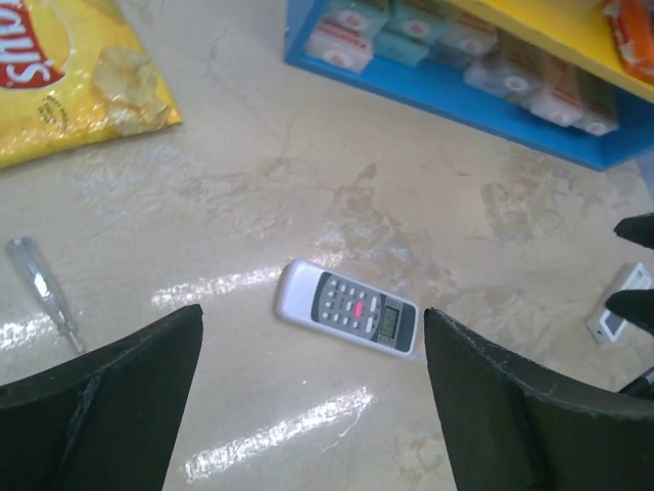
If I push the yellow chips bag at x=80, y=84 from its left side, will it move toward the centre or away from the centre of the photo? toward the centre
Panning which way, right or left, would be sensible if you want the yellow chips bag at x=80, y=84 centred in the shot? left
